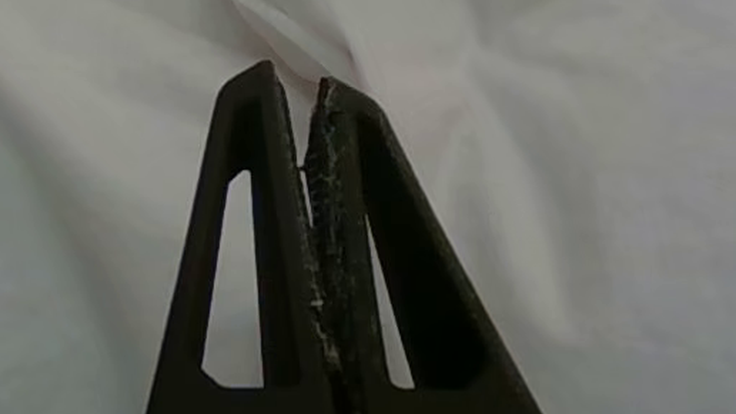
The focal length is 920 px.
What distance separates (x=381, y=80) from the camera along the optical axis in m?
0.27

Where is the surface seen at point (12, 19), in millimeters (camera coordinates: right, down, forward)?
(-116, -61, 283)

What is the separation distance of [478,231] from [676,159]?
0.199ft

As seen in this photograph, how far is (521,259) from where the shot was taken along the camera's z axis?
26.0 cm

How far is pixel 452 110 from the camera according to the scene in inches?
10.99

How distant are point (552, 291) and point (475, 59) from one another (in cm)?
8.4

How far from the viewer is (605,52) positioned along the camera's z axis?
297 mm

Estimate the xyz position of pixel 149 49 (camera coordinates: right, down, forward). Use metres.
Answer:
(-0.071, -0.051, 0.290)

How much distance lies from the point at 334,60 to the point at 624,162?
0.290 ft

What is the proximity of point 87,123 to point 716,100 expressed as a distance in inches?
7.34

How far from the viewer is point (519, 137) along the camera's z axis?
0.28 metres

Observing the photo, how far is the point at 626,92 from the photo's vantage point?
28.8 centimetres

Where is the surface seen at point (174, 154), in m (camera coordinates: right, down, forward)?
(-0.059, -0.016, 0.271)

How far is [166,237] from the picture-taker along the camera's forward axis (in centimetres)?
26.3

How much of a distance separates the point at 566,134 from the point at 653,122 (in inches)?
0.97

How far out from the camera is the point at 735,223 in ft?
0.86

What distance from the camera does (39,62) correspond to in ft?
0.90
